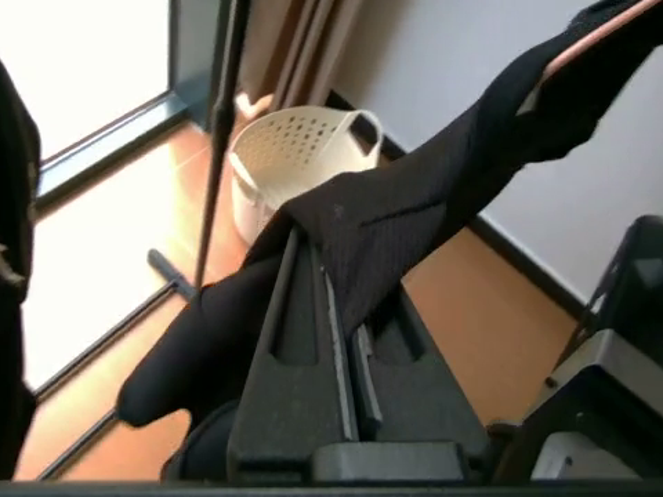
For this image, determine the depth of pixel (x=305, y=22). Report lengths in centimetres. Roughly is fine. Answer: 130 cm.
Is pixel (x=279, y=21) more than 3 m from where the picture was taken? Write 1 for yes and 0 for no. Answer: 0
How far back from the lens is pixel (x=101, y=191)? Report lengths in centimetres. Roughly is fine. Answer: 134 cm.
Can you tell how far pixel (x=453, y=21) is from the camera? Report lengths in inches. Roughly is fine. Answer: 48 in.
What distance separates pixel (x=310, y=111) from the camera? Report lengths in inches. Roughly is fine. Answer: 53 in.
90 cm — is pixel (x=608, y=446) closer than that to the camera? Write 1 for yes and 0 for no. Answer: 1
